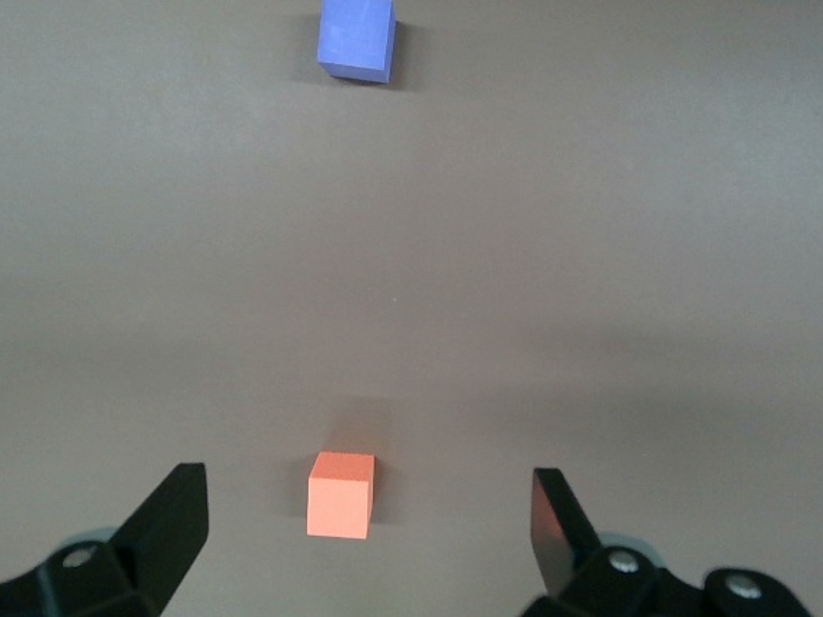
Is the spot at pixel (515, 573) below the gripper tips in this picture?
Yes.
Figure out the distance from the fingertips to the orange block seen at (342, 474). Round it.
43 cm.
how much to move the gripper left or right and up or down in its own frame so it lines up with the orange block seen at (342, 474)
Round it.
6 cm to the left; 19 cm down.
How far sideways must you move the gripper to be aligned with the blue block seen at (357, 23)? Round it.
3 cm to the left.
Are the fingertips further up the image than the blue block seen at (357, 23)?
No.
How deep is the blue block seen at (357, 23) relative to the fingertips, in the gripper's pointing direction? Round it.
34 cm.
